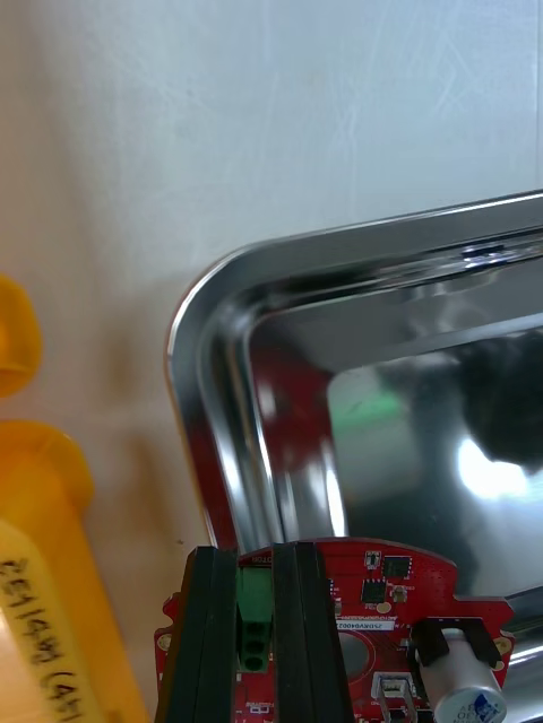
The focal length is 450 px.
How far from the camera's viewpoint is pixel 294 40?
0.489 feet

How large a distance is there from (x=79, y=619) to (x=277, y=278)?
0.12 metres

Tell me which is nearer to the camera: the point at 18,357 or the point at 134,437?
the point at 18,357

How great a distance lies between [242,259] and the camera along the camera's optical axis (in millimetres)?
136

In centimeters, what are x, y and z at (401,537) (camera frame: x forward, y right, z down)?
(21.0, 6.7, 8.9)

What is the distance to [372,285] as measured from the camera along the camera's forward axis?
17.3 centimetres

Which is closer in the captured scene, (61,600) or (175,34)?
(61,600)

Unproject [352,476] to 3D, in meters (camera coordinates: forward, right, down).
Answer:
(0.197, 0.041, 0.056)

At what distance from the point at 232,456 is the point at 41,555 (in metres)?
0.07

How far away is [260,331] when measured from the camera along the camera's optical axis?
0.17 m

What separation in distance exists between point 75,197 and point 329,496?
0.522ft

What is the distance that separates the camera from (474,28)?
6.11 inches

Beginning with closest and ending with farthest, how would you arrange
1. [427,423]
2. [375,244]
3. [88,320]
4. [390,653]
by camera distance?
[390,653] < [375,244] < [88,320] < [427,423]

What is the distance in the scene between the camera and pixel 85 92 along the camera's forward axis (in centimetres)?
14.6

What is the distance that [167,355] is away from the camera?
0.14 m

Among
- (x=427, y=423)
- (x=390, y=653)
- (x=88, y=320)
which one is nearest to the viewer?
(x=390, y=653)

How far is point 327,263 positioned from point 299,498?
10.9 cm

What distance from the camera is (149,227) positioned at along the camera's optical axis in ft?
0.53

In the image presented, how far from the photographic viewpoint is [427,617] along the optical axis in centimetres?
10.7

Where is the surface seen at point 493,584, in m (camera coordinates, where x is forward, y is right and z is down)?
(0.227, 0.121, 0.121)

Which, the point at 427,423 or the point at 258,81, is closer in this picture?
the point at 258,81

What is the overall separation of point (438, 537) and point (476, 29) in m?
0.21

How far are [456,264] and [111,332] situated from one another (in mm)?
136
